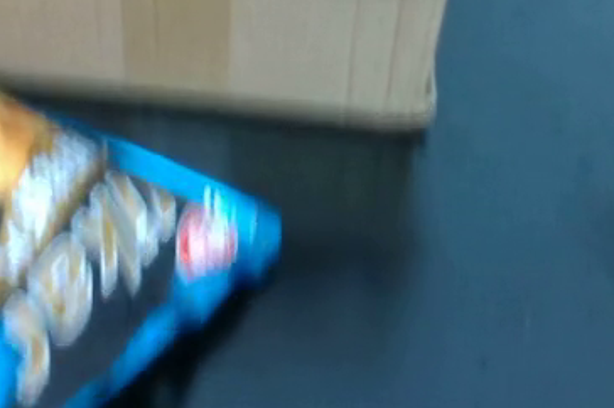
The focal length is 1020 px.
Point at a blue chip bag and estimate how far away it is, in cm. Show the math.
Pixel: (113, 248)
Opposite edges: (6, 194), (148, 363)
Span in the image = sqrt((148 - 6)**2 + (363 - 194)**2) = 221 px
Real span ~ 8.5 cm
Depth = focal length * real span / span in the image = 1020 * 8.5 / 221 = 39.2 cm
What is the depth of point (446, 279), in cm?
44.6
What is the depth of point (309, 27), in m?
0.481
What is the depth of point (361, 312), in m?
0.427
